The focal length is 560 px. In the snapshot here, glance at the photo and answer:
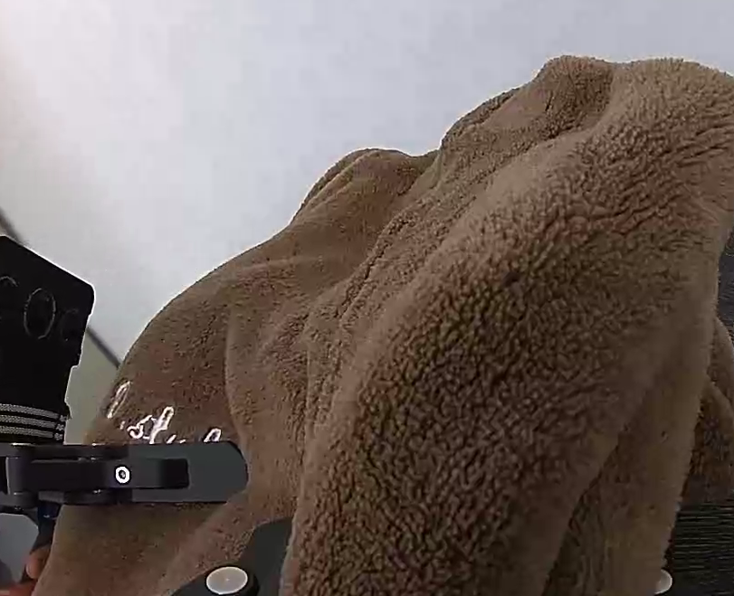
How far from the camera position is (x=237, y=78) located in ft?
1.686

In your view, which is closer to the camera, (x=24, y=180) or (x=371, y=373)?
(x=371, y=373)

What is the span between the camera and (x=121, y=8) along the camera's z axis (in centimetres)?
50.8

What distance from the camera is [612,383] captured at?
0.187ft

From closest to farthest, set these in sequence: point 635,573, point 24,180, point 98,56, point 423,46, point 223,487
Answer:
1. point 635,573
2. point 223,487
3. point 423,46
4. point 98,56
5. point 24,180

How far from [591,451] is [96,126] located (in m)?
0.732

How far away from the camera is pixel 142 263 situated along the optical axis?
2.545 feet

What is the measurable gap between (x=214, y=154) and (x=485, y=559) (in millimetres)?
597

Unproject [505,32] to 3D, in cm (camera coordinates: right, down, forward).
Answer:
(10.1, -20.7, 38.6)

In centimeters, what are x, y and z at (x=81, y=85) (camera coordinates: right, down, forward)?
(-36.9, -26.5, 60.2)

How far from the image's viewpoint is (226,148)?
0.579 m

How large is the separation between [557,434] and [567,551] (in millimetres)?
16

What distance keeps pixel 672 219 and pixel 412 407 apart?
0.038m

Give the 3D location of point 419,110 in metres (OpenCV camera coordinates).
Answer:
(0.043, -0.162, 0.462)

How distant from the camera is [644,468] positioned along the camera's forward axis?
60mm

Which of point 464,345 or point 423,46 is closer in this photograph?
point 464,345

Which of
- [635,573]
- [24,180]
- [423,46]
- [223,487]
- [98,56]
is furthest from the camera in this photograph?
[24,180]

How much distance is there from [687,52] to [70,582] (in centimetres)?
45.5

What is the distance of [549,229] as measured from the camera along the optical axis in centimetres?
6.1

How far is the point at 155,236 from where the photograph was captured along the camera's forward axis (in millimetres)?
726

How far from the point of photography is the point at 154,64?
54.2 centimetres

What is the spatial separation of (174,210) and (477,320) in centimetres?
67.8

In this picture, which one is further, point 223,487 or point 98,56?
point 98,56
